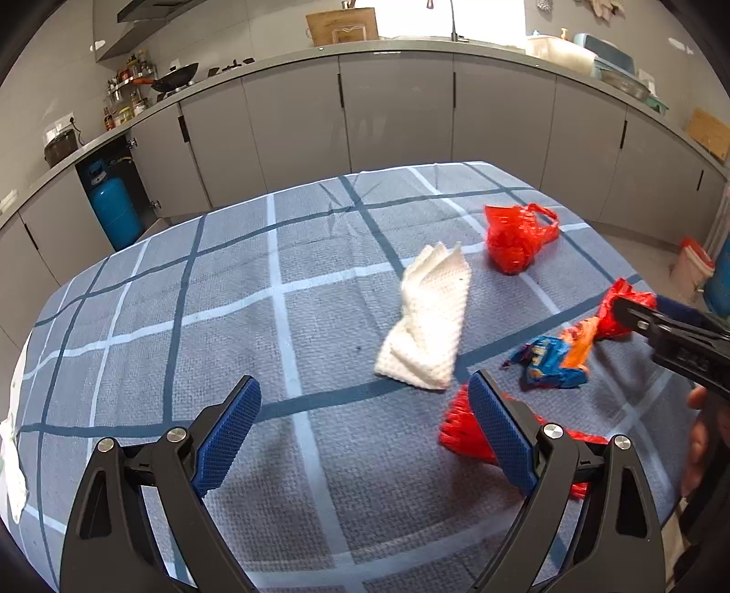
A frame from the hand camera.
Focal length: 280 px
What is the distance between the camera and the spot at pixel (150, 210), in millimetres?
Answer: Around 1386 mm
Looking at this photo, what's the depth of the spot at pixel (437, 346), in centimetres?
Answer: Around 16.3 cm
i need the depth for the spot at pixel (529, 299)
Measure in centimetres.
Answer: Around 20.6 cm
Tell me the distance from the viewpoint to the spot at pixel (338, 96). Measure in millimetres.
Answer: Around 885 mm
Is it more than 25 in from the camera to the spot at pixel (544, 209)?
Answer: No
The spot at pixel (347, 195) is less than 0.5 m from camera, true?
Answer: Yes
